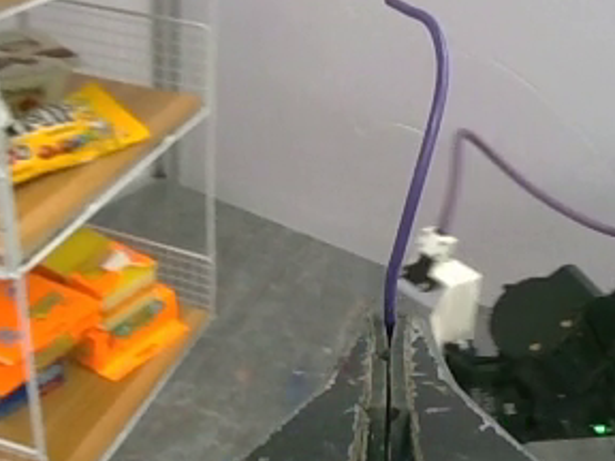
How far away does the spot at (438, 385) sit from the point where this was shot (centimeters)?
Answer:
about 11.5 centimeters
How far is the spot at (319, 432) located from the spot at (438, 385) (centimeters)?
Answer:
about 2.5 centimeters
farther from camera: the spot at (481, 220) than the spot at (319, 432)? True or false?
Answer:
true
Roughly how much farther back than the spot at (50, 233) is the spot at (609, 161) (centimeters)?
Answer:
about 28.7 centimeters
